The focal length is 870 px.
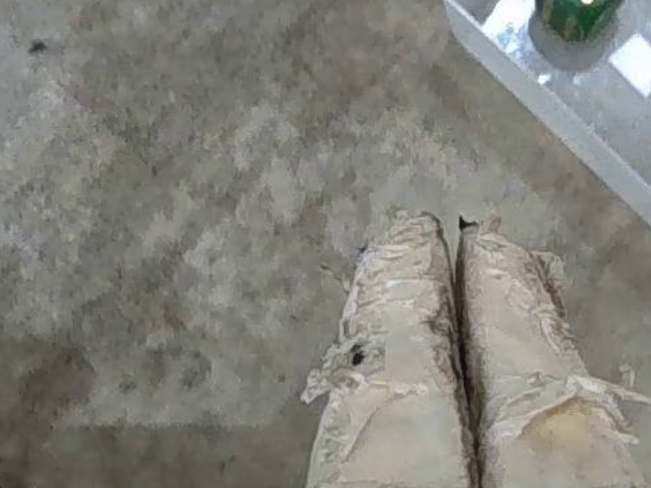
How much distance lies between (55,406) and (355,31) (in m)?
0.357

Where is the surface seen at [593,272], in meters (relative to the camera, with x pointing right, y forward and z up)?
(0.193, 0.615, -0.021)

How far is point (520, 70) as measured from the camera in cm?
59.5

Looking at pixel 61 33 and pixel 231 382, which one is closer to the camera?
pixel 231 382

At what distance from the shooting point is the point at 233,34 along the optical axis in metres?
0.681

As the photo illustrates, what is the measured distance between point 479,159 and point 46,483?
15.57 inches

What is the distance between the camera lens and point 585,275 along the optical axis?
61.5 centimetres

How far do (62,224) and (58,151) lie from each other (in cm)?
5.7

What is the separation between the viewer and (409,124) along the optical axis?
0.651 m

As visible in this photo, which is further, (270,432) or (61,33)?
(61,33)

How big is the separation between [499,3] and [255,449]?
0.378 meters

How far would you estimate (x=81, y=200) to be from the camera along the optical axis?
0.672 meters

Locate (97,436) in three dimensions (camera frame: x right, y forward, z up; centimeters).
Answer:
(-16.6, 63.7, -14.1)

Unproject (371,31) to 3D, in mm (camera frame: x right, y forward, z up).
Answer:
(36, 668, 159)

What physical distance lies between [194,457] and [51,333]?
5.61 inches

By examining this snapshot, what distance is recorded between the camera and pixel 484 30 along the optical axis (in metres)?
0.594

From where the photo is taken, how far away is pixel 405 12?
0.667m

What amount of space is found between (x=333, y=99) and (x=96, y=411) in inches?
11.42

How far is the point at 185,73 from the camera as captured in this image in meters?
0.680

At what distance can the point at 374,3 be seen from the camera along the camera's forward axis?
0.672 m
